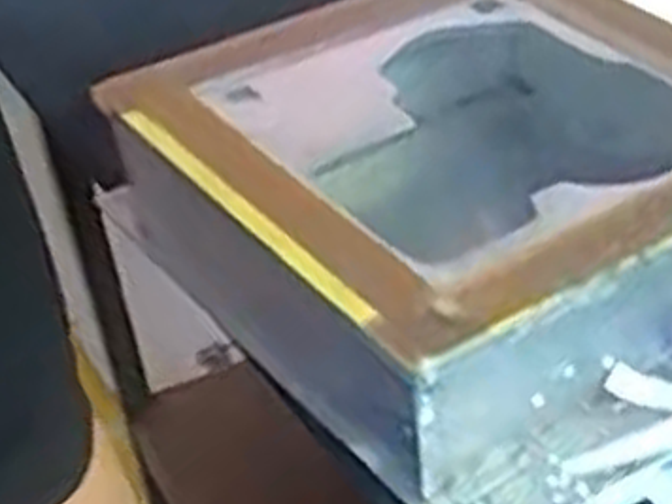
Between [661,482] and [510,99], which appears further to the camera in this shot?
[510,99]

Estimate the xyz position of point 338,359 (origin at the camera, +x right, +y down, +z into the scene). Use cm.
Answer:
(0.1, 3.4, 42.6)

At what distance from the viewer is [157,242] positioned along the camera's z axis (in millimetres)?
532

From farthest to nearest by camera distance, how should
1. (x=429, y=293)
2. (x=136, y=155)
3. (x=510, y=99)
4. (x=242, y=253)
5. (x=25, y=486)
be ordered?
(x=510, y=99), (x=136, y=155), (x=242, y=253), (x=429, y=293), (x=25, y=486)

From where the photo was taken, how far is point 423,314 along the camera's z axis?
1.287 ft

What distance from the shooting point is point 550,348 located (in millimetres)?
410

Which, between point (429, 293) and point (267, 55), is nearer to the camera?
point (429, 293)

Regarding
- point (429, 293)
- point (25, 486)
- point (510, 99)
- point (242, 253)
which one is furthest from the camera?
point (510, 99)

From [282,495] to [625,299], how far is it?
0.548 metres

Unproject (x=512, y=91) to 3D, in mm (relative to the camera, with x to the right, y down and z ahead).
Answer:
(78, -71, 600)

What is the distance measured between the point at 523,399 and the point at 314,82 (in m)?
0.160

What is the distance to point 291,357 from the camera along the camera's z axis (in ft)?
1.481

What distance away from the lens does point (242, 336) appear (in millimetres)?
480

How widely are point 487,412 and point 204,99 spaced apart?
170 millimetres

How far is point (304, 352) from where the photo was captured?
444 millimetres

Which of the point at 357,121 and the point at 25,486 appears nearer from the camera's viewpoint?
the point at 25,486

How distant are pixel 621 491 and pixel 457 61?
263 mm

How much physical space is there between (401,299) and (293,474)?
554mm

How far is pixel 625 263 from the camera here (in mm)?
399

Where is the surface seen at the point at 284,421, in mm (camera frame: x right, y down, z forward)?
(-36, 119, 952)

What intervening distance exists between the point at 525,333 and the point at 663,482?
0.226ft

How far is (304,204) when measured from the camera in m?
0.437

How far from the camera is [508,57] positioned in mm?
599
